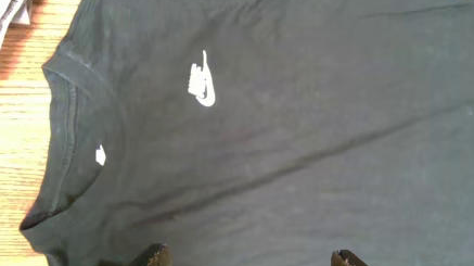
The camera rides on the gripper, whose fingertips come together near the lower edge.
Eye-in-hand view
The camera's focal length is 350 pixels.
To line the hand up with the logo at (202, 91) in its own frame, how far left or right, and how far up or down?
left 1.9 inches / down 1.4 inches
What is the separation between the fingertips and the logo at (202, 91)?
10.0 inches
